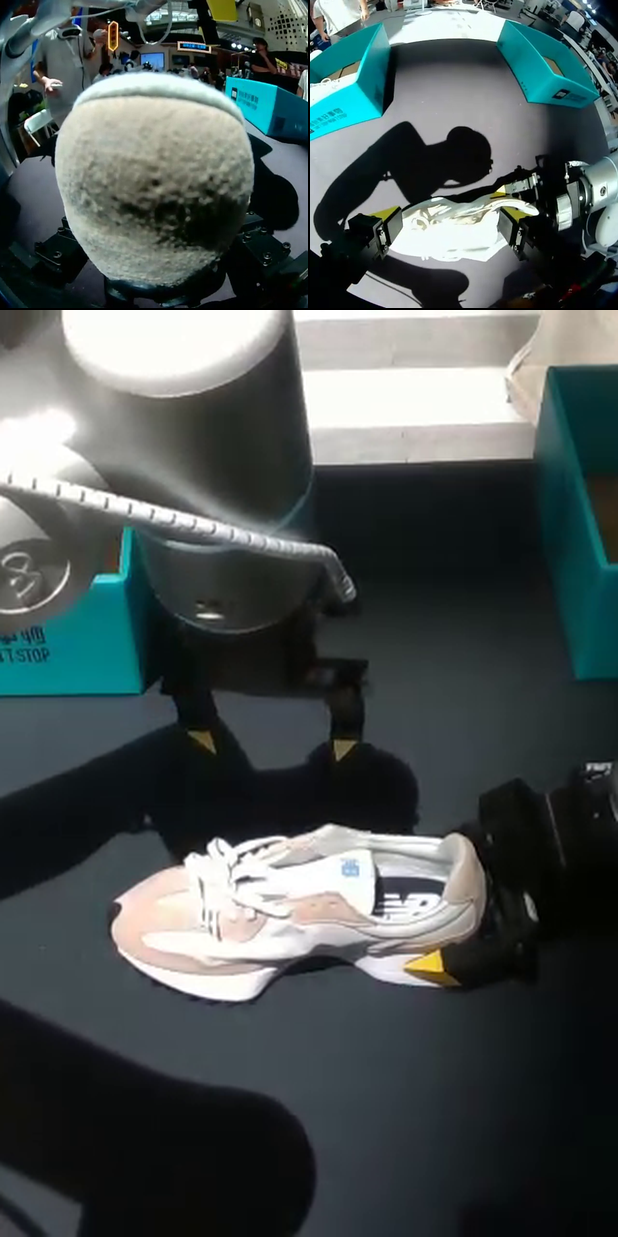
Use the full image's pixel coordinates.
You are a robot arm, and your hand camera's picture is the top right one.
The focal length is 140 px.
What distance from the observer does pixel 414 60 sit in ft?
1.103

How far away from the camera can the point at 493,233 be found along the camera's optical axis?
0.177 metres

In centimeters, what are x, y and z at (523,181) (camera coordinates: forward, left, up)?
(24.0, -11.5, -5.1)

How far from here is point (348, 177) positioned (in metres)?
0.241

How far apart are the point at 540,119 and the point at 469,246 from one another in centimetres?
38.4

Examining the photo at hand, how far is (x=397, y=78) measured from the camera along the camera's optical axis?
314mm

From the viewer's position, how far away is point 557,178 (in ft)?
1.085

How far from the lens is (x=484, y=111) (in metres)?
0.330

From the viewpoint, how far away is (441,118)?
30.8 centimetres

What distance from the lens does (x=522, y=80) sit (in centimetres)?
35.5

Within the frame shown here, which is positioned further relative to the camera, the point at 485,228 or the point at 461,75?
the point at 461,75

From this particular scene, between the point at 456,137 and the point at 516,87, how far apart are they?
0.265 metres

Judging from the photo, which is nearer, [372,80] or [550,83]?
[372,80]

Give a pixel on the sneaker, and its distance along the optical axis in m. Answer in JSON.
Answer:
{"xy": [452, 224], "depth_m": 0.177}

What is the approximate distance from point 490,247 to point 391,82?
17.92 inches

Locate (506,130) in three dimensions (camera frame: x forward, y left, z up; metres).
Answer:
(0.329, -0.107, 0.059)

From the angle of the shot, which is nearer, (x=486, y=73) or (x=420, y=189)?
(x=420, y=189)

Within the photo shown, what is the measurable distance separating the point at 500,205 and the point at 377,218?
0.182 meters
